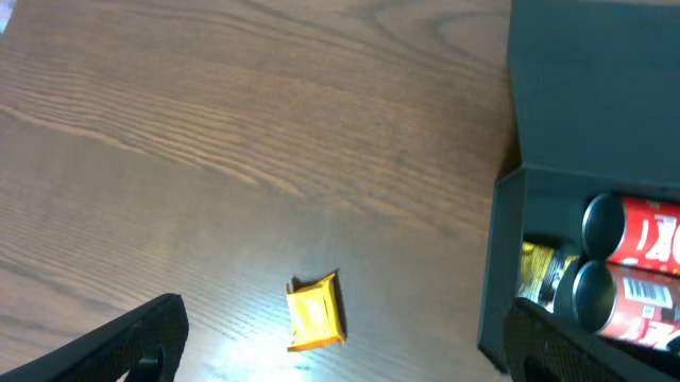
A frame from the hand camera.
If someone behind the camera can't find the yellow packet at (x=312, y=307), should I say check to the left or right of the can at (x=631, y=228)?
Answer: left
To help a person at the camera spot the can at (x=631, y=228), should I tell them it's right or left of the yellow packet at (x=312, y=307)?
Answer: right
